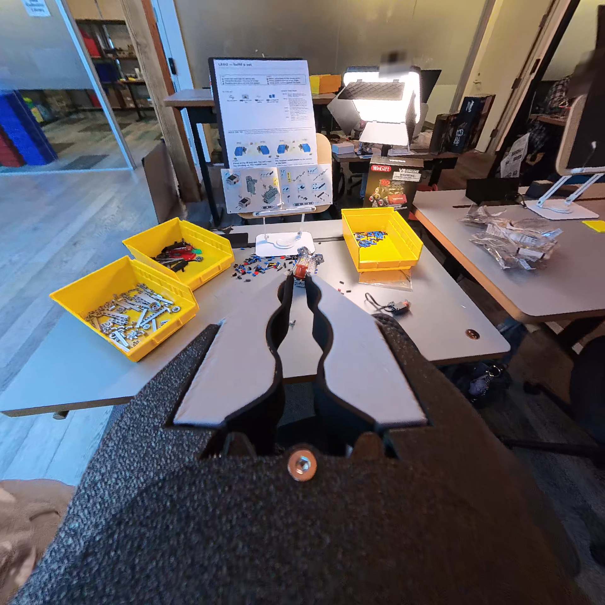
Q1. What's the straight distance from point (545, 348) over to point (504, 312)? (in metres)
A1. It comes to 0.304m.

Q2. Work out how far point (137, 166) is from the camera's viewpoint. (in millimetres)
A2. Its depth is about 3876mm.

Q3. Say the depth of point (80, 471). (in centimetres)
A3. About 105.4cm from the camera.

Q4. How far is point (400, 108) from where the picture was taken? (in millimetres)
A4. About 825mm.

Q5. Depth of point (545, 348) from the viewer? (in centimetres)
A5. It's about 150.8cm away.

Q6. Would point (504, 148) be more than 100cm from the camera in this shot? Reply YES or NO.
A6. YES

